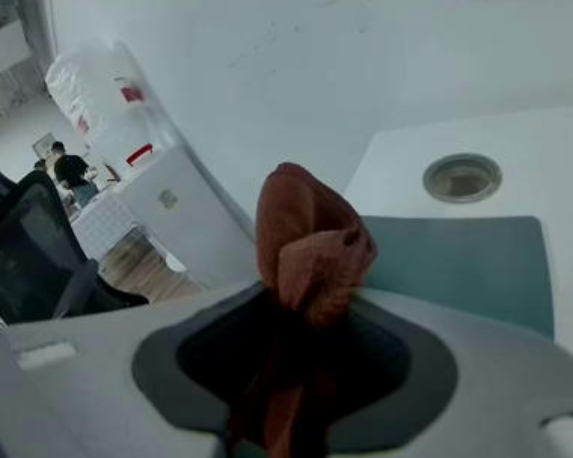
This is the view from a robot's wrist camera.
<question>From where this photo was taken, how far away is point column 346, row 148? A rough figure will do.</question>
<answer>15 in</answer>
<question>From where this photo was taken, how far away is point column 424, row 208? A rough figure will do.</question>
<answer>7 in</answer>
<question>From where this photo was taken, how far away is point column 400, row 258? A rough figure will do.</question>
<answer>6 in</answer>
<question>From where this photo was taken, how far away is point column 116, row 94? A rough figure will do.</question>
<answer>23 in</answer>
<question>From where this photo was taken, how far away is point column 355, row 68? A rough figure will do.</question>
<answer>10 in</answer>
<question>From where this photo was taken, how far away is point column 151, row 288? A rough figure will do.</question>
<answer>80 in</answer>
